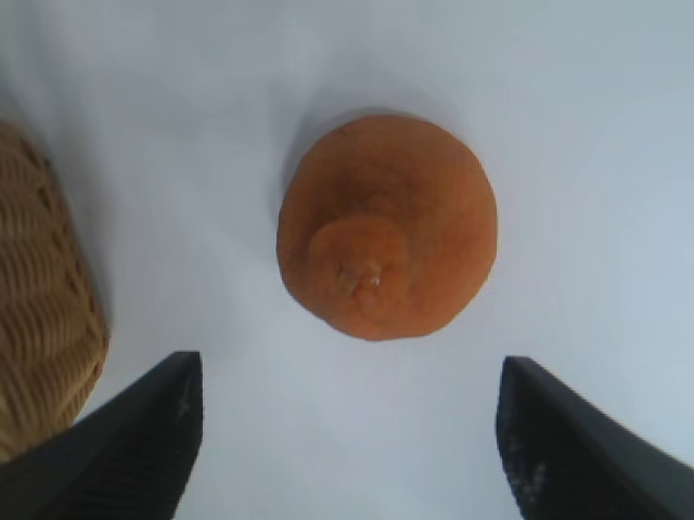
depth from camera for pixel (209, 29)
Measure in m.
0.228

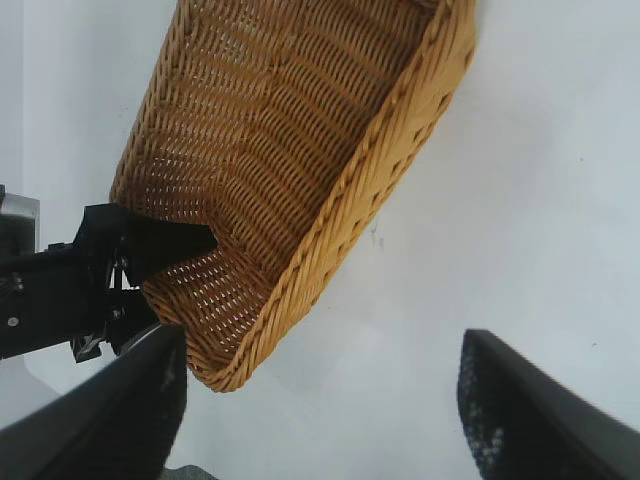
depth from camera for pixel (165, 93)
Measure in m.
0.341

